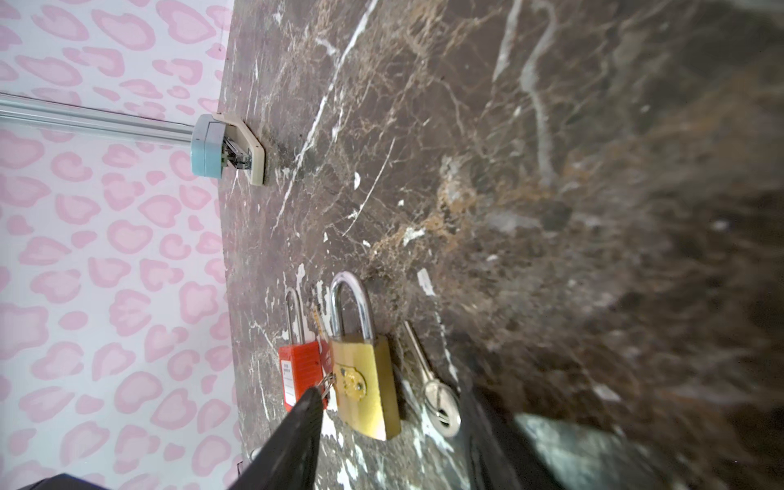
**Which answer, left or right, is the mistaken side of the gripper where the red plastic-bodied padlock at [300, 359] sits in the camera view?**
right

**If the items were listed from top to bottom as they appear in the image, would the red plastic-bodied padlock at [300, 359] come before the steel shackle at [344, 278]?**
no

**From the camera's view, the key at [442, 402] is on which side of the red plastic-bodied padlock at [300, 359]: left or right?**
right

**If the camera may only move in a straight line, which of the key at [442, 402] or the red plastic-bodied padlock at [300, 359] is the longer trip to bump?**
the red plastic-bodied padlock

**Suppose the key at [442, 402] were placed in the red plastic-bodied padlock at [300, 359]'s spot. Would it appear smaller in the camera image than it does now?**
yes

